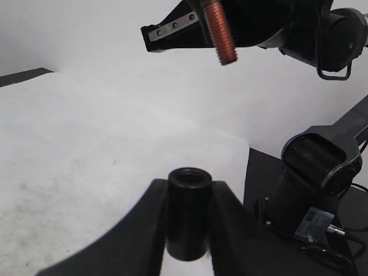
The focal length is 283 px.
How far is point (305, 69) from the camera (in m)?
0.647
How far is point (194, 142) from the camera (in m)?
0.686
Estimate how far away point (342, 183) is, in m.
0.411
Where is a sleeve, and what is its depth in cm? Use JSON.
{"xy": [187, 221], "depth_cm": 10.6}
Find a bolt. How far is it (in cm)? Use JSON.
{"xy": [221, 35], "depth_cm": 12.8}
